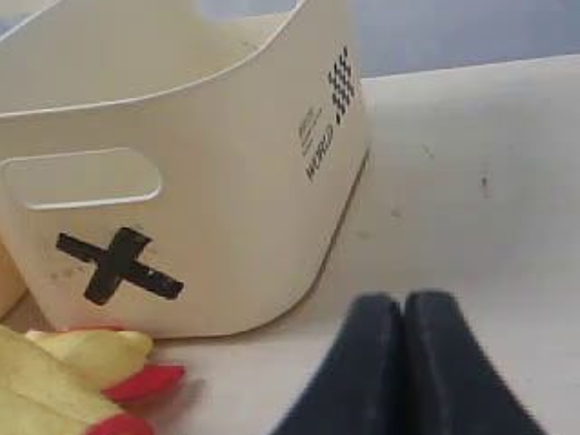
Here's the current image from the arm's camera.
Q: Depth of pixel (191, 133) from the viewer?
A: 39.6 cm
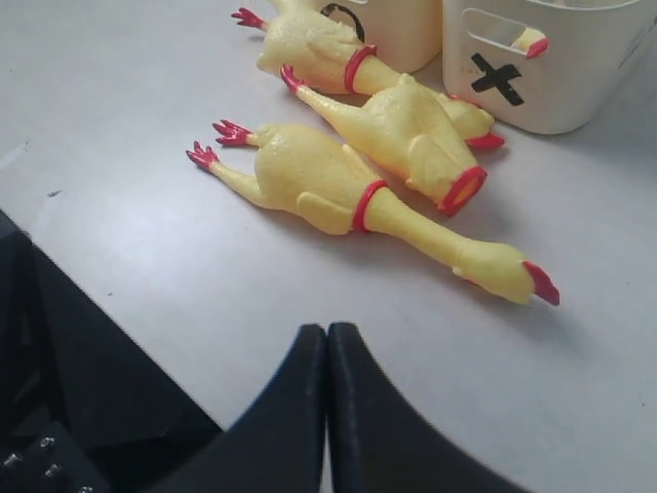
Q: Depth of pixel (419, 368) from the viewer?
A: 37.7 cm
